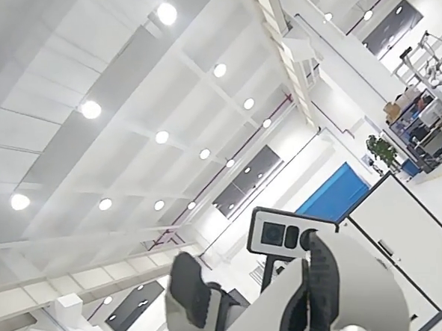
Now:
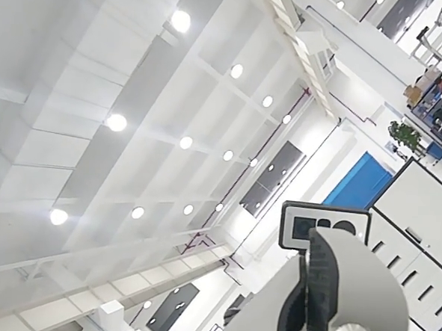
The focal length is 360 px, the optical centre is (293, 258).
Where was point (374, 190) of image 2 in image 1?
[349, 201]
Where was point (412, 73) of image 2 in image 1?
[393, 90]
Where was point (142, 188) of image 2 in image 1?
[112, 180]
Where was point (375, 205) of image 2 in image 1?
[350, 215]
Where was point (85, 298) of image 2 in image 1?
[42, 289]
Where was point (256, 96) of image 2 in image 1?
[237, 97]
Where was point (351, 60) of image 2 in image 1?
[335, 71]
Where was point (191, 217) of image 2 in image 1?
[161, 213]
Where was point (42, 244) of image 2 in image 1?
[0, 229]
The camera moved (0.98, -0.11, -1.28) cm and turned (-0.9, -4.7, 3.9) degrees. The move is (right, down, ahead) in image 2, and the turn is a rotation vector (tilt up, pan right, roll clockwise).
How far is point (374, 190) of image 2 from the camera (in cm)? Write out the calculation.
Same point in image 1: (349, 201)
Lens distortion: small
Without the rotation = (349, 201) rotated by (0.9, 4.7, -3.9) degrees = (376, 189)
Shift in x = 376 - 374 = 2 px, too small to triangulate
Depth by eye ≈ 200.1 cm
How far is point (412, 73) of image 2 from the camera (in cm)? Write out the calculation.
Same point in image 1: (393, 90)
Lens distortion: small
Without the rotation = (393, 90) rotated by (0.9, 4.7, -3.9) degrees = (414, 71)
Shift in x = 414 - 412 = 2 px, too small to triangulate
Depth by eye ≈ 520.5 cm
